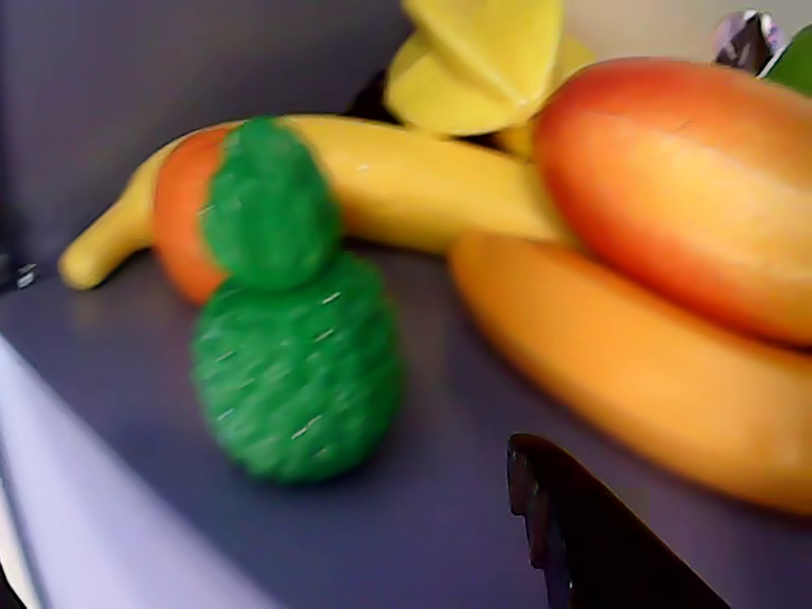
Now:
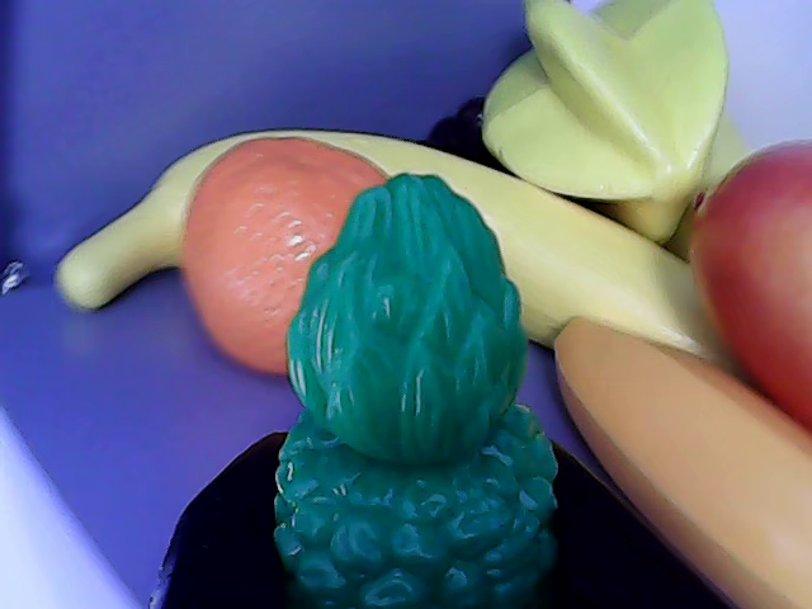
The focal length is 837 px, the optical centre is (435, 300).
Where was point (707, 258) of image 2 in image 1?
[540, 162]
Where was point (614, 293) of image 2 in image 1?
[493, 206]
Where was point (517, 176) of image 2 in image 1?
[413, 129]
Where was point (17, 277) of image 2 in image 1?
[31, 275]
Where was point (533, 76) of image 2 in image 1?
[420, 47]
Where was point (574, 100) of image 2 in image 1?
[446, 60]
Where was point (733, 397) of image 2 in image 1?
[569, 262]
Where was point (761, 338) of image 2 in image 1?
[582, 213]
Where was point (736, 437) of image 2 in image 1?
[568, 288]
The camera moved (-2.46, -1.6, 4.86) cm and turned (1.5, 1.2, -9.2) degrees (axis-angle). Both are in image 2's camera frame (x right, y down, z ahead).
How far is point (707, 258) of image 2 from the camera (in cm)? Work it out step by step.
Match in image 1: (540, 162)
Lens distortion: small
Corrected for the turn = (540, 162) rotated by (-1.5, -1.2, 9.2) degrees = (541, 202)
Disparity in x = 541 - 707 = -166 px
Pixels from centre = 541 - 435 = 106 px
Depth = (focal length × move right - pixels from centre × move ahead) / disparity = (837 × (-2.46) - 106 × 4.86) / (-166) = (-2059.02 - 515.16) / (-166) = -2574.18 / (-166) = 15.5 cm
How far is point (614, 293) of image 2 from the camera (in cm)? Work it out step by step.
Match in image 1: (493, 206)
Lens distortion: small
Corrected for the turn = (493, 206) rotated by (-1.5, -1.2, 9.2) degrees = (488, 237)
Disparity in x = 488 - 614 = -126 px
Pixels from centre = 488 - 435 = 53 px
Depth = (focal length × move right - pixels from centre × move ahead) / disparity = (837 × (-2.46) - 53 × 4.86) / (-126) = (-2059.02 - 257.58) / (-126) = -2316.6 / (-126) = 18.4 cm
